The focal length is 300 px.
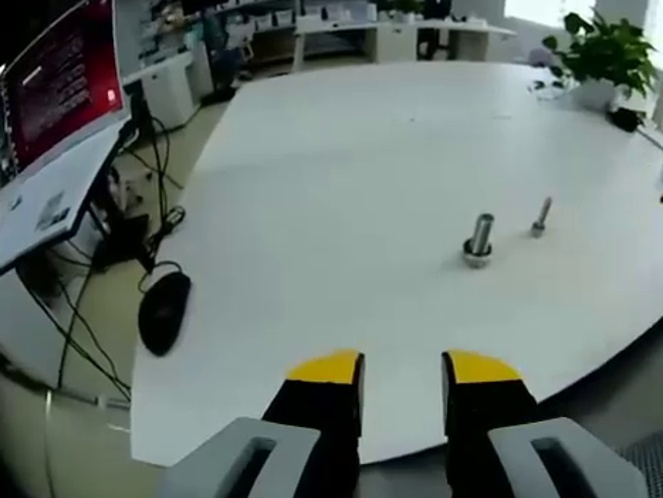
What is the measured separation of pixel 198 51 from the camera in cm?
294.9

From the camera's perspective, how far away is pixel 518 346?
246mm

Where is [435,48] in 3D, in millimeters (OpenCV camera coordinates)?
(1230, -2603, 3110)

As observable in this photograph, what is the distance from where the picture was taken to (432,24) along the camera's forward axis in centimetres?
237.7

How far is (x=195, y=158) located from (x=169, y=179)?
1.281 feet

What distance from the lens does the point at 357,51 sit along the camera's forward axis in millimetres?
4191

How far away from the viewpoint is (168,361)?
0.298 meters

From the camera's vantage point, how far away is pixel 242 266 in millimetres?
380

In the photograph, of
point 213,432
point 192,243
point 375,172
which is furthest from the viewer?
point 375,172

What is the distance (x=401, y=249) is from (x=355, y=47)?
16.783 feet

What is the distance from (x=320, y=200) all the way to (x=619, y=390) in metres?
0.465

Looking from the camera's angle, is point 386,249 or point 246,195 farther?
point 246,195

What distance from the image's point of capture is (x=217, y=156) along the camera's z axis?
1.980ft

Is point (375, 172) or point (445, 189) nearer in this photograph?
point (445, 189)

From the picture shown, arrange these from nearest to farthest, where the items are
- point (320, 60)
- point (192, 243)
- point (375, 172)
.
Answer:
point (192, 243), point (375, 172), point (320, 60)

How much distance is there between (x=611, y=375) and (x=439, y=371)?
19.6 centimetres

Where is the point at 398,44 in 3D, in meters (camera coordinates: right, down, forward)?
(0.565, -2.010, 2.422)

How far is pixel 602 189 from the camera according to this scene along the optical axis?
37.2cm

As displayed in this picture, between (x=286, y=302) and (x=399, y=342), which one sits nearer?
(x=399, y=342)

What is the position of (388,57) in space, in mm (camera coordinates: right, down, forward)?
(484, -1905, 2529)

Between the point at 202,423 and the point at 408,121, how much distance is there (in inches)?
25.64

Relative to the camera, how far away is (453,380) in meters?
0.082

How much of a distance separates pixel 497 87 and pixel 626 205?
0.618 metres
